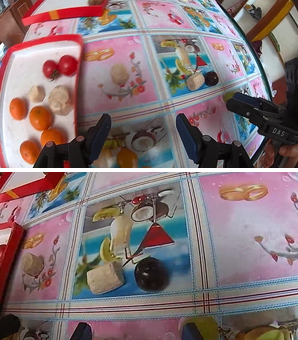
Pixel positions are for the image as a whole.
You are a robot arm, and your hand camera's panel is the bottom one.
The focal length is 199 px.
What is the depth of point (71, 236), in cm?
24.0
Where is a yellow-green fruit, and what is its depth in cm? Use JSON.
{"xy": [204, 326], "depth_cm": 14.4}
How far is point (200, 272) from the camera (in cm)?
16.1
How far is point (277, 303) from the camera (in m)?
0.126
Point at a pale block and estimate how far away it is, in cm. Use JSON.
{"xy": [105, 277], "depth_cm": 16.8}
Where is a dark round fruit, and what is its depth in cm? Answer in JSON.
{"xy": [151, 274], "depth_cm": 15.2}
